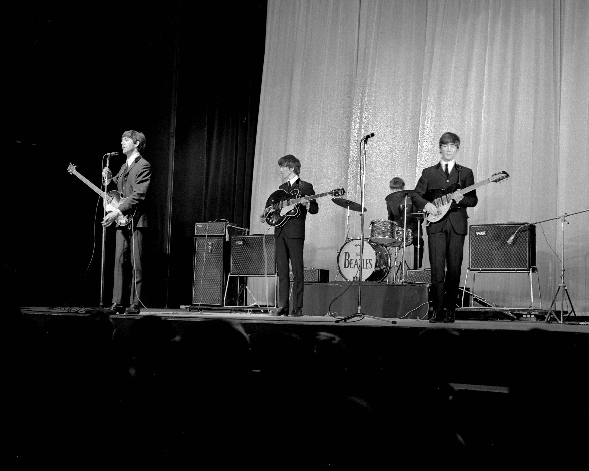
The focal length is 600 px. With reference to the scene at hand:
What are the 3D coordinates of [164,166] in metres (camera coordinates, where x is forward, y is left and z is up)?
(7.86, 1.70, 0.91)

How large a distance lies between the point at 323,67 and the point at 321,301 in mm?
3564

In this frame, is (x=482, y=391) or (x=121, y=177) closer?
(x=482, y=391)

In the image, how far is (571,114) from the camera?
22.4ft

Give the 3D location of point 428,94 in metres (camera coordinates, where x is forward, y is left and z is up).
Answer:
(7.62, -1.70, 1.78)

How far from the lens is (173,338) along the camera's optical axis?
10.9ft

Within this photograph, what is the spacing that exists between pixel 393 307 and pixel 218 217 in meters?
3.29

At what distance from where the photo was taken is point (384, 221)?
21.3ft

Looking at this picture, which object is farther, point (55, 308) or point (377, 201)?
point (377, 201)

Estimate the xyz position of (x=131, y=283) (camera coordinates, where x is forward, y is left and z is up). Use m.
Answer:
(5.48, 1.48, -0.43)

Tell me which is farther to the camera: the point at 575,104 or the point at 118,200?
the point at 575,104

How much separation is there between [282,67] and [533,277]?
4.47 m

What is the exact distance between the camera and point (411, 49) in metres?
7.86

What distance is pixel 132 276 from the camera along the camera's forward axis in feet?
17.9

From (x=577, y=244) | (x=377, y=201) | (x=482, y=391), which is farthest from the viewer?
(x=377, y=201)

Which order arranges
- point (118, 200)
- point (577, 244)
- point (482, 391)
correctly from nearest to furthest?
point (482, 391)
point (118, 200)
point (577, 244)

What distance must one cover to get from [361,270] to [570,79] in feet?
11.3

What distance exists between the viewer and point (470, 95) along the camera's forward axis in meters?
7.40

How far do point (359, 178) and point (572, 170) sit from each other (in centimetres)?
261

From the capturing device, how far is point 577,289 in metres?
6.54

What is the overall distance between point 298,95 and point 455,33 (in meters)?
2.24

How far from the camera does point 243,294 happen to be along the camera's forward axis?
791cm

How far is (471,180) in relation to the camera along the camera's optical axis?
16.3 feet
